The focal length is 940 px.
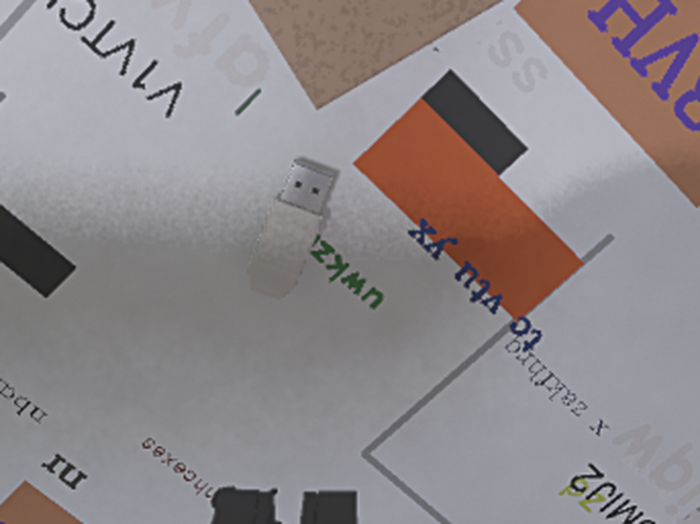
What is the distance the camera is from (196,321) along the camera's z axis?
293mm

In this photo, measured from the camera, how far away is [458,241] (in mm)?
284

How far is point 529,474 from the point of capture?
1.030ft

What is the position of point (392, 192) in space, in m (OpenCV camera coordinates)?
(0.013, -0.021, 0.278)

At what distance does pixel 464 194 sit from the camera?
279mm

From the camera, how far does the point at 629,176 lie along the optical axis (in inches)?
10.88

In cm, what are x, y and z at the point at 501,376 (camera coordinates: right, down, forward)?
(4.8, 3.6, 30.1)

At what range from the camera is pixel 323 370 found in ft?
0.983

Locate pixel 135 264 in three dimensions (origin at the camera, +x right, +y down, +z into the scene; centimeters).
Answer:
(-6.4, 0.1, 28.7)

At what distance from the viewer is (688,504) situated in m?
0.319

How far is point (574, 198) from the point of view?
27.9 cm

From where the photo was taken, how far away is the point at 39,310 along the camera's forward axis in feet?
0.958
